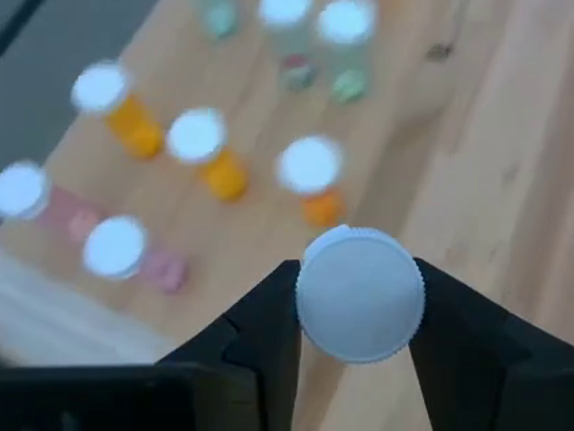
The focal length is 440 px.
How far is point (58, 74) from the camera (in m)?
1.52
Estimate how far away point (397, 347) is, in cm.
8.7
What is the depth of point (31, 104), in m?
1.48
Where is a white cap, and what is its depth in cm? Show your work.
Location: (361, 293)
Edge pixels: (360, 227), (360, 362)
Apparent span = 362 - 227 = 135 px
Actual span: about 2.7 cm
Depth = focal length * actual span / apparent span = 440 * 2.7 / 135 = 8.8 cm
